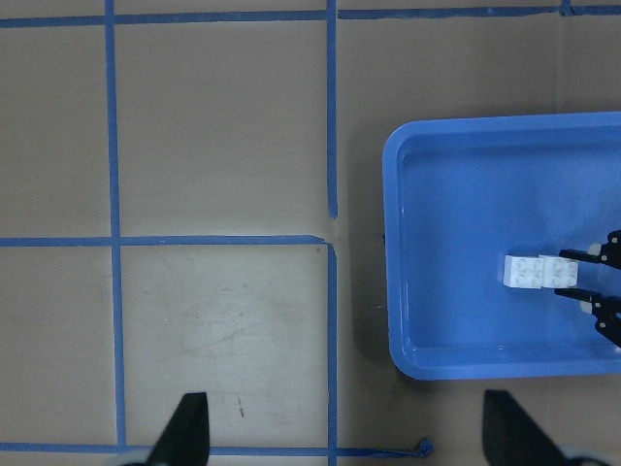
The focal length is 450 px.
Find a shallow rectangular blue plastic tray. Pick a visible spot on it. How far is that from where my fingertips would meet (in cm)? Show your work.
Where the fingertips would meet: at (347, 396), depth ≈ 16.0 cm
Shallow rectangular blue plastic tray: at (479, 189), depth ≈ 48.3 cm
Forward = object depth - fingertip depth = 48.3 - 16.0 = 32.3 cm
Right of the fingertips ≈ 16.6 cm
Down from the fingertips ≈ -10.6 cm
Distance = sqrt(forward^2 + right^2 + down^2) = sqrt(32.3^2 + 16.6^2 + (-10.6)^2) = 37.8 cm
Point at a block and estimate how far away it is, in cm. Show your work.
Location: (522, 271)
Edges: (505, 271), (542, 273)
Span in the image = sqrt((542 - 505)^2 + (273 - 271)^2) = 37 px
Real span ≈ 3.6 cm
Distance = focal length * real span / span in the image = 450 * 3.6 / 37 = 43.8 cm
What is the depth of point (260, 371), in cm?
50.5
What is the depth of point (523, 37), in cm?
47.3
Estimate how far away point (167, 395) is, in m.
0.511
